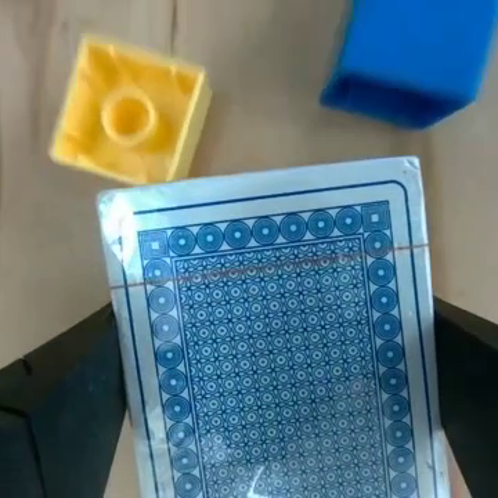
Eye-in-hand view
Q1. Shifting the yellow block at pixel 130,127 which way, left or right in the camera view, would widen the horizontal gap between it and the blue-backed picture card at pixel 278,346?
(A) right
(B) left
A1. B

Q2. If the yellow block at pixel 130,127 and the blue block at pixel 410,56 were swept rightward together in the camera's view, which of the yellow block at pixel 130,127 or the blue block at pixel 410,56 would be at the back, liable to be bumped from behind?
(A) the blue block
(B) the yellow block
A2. B

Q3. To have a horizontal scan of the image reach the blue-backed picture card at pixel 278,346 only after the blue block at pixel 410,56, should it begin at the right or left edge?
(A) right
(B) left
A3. A

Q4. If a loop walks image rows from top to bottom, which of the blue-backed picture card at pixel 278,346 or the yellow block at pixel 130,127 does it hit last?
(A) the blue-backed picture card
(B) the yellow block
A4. A

